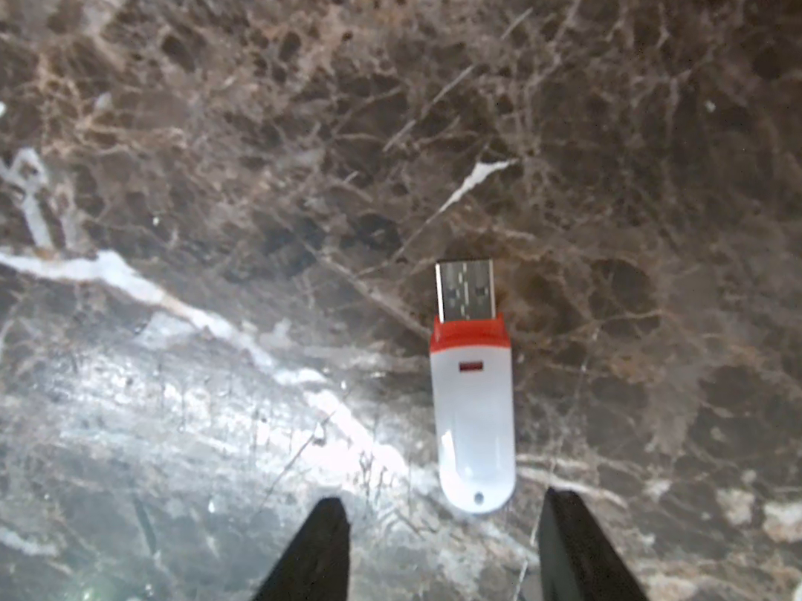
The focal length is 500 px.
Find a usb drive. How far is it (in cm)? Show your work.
Pixel: (471, 358)
Edge pixels: (466, 260), (478, 512)
Span in pixels = sqrt((478 - 466)**2 + (512 - 260)**2) = 252 px
Physical span ~ 5.5 cm
Distance from the camera = focal length * physical span / span in pixels = 500 * 5.5 / 252 = 10.9 cm
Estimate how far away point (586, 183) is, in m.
0.106
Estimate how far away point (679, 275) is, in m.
0.110
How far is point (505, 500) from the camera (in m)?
0.113
